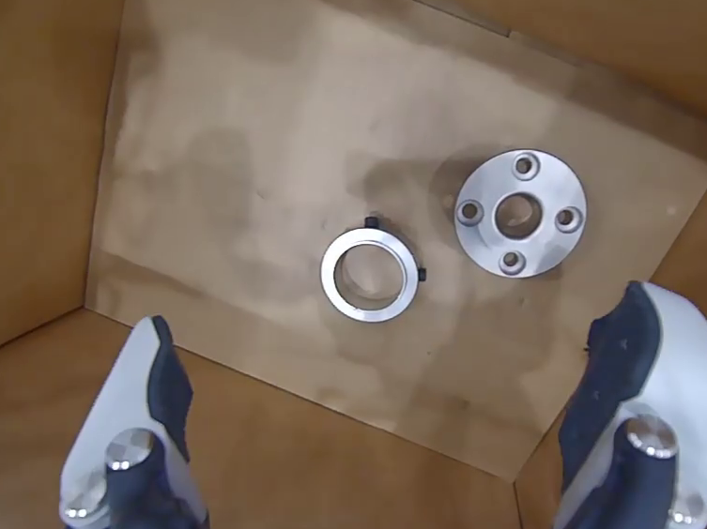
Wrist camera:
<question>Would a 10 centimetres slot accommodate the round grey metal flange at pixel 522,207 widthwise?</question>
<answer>Yes.</answer>
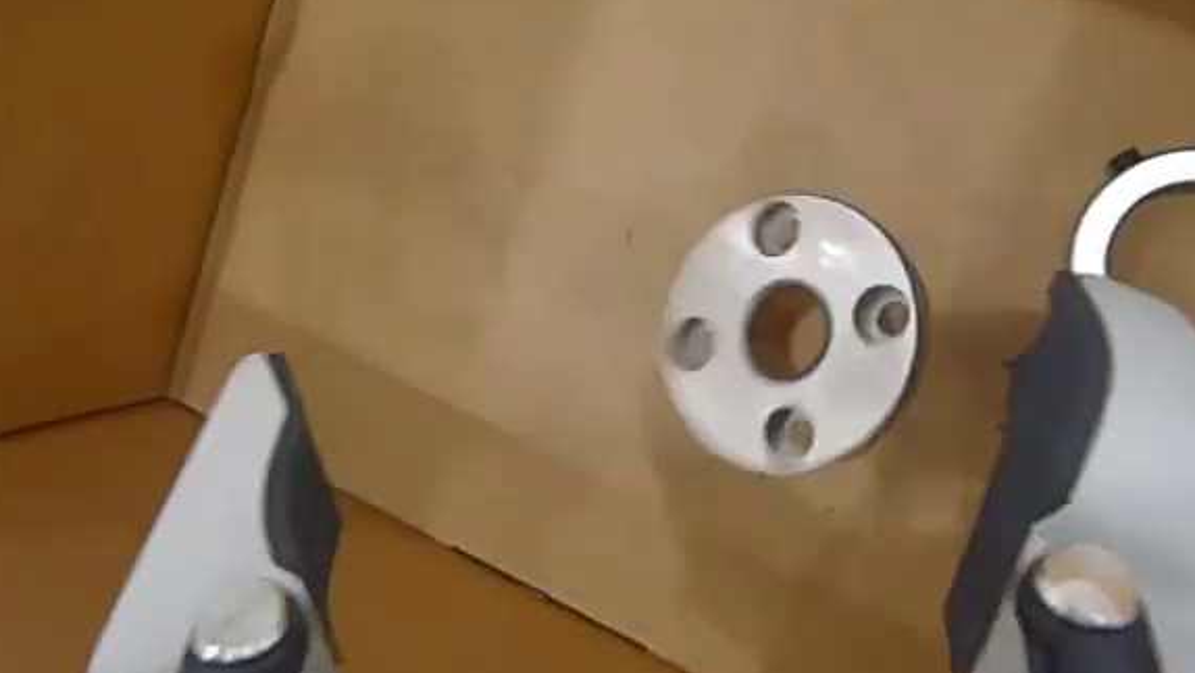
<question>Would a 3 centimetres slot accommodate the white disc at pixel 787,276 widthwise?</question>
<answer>No.</answer>
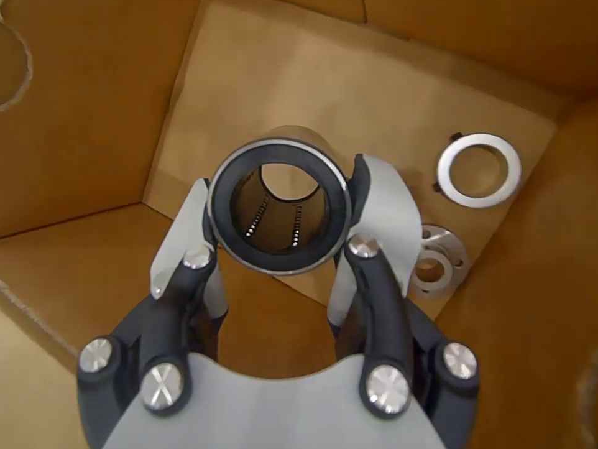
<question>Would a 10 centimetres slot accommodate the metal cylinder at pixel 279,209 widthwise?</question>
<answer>Yes.</answer>
